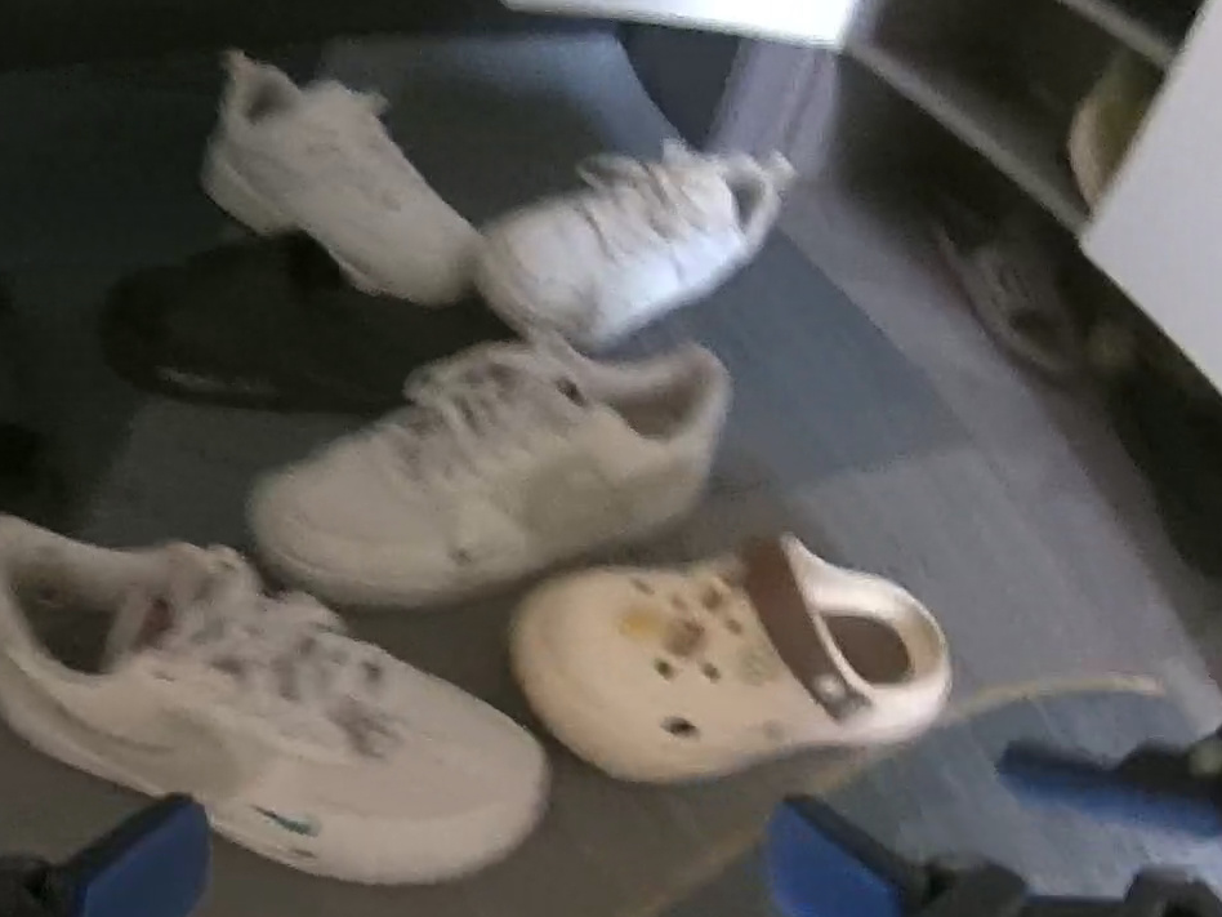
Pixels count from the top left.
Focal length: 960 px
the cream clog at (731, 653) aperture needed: 113 millimeters
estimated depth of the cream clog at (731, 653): 471 millimeters
